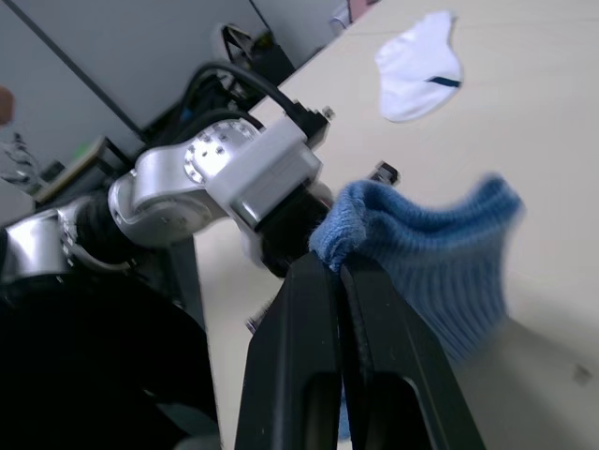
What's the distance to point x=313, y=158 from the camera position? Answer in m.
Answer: About 0.172 m from the camera.
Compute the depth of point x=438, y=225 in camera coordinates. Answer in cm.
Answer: Looks like 10.5 cm.
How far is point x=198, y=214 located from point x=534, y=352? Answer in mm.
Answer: I'd say 203 mm.
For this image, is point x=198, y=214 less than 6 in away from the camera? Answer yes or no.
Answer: No
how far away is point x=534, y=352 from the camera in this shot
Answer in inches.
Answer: I'd say 5.7 in.
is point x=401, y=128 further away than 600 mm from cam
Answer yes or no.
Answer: No
